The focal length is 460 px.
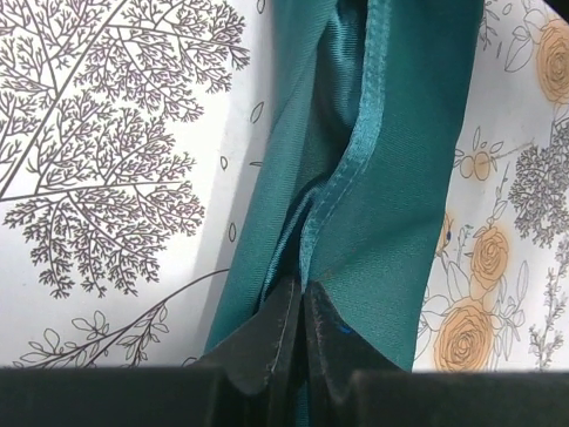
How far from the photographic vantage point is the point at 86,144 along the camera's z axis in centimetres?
12.2

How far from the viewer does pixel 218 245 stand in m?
0.14

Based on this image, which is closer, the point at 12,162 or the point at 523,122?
the point at 12,162

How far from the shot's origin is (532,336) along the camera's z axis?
229mm

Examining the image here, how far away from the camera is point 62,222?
0.12 meters

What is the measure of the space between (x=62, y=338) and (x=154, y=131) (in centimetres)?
6.0

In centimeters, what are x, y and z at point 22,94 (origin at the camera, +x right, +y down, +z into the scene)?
(-6.3, -2.9, 11.5)

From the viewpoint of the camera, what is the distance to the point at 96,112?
0.12m

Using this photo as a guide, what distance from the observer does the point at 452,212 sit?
7.59 inches

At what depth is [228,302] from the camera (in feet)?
0.45

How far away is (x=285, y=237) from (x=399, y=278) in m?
0.05

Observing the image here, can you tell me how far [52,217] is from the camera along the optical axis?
119 millimetres

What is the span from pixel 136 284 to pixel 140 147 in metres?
0.04

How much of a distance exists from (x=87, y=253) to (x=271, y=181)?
54 millimetres

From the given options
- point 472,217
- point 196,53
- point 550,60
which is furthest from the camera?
point 550,60

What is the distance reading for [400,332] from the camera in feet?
0.54

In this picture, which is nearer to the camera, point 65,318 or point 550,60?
point 65,318

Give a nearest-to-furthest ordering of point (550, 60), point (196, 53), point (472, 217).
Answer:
point (196, 53) → point (472, 217) → point (550, 60)

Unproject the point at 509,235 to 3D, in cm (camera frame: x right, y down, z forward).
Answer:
(10.8, 1.0, 21.4)

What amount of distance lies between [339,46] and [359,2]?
0.046ft

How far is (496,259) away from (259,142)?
132 mm

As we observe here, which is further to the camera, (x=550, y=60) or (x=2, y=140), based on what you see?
(x=550, y=60)

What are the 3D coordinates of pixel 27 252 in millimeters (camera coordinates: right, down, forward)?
(-64, 10, 117)
